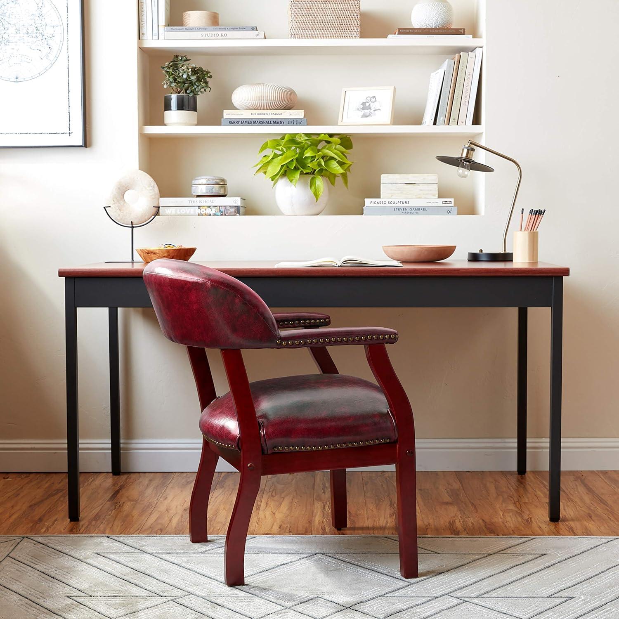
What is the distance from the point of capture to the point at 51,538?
2020 mm

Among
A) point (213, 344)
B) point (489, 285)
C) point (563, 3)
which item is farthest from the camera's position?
point (563, 3)

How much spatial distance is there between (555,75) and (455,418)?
4.41 ft

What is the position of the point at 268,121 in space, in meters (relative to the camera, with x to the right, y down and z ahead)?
(-0.16, -0.70, 2.62)

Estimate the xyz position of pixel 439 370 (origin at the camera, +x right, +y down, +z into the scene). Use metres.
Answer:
(0.51, 0.24, 2.73)

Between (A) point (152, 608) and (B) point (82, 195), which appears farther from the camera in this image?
(B) point (82, 195)

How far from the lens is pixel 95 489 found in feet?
8.18

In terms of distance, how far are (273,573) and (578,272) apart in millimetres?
1619

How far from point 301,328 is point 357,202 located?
0.87 m

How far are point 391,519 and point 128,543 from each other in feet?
2.59

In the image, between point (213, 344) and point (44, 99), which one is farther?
point (44, 99)

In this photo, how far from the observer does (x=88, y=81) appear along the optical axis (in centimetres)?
261

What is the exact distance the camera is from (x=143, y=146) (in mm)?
2689

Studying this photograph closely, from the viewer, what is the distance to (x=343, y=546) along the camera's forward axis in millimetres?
1959

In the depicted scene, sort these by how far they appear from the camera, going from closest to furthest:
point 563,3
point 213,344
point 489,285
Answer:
1. point 213,344
2. point 489,285
3. point 563,3

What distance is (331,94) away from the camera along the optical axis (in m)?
2.79

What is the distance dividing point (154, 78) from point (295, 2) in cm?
63

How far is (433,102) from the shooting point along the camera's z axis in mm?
2623

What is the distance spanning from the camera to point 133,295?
6.92 feet

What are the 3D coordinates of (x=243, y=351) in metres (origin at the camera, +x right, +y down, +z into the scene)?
(-0.26, 0.17, 2.74)

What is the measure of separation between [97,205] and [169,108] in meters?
0.46

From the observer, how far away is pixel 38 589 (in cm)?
172

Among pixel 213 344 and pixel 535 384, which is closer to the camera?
pixel 213 344
